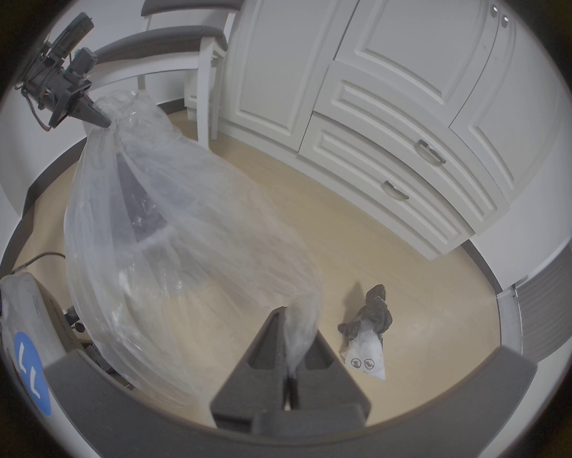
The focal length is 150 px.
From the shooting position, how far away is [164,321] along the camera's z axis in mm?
234

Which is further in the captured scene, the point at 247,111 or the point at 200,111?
the point at 247,111

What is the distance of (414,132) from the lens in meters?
0.33

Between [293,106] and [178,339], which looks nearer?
[178,339]

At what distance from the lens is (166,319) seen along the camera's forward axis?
0.769 ft

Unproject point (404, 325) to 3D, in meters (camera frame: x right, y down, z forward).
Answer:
(0.374, 0.302, 0.365)

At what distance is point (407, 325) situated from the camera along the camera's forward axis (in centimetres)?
36.7

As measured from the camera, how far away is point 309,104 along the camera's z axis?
44.0 cm

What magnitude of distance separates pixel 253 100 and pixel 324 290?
2.426ft

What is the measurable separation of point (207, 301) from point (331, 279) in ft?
1.01

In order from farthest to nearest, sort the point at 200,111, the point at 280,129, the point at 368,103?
the point at 280,129 → the point at 368,103 → the point at 200,111

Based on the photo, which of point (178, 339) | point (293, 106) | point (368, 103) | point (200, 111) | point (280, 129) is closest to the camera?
point (178, 339)

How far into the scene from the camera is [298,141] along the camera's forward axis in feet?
1.83

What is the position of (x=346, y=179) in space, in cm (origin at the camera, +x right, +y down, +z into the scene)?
(23.6, -19.3, 56.3)

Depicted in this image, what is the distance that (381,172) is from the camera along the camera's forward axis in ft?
1.55

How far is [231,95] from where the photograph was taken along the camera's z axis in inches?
20.90

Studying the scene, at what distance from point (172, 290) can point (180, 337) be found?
99 millimetres

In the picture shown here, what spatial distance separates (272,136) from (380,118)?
423mm

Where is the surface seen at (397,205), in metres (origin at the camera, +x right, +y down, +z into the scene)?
(0.430, -0.092, 0.513)

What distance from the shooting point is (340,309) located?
0.36 m

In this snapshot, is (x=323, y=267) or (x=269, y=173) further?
(x=269, y=173)

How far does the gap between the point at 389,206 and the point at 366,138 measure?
274mm

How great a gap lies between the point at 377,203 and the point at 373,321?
17.88 inches
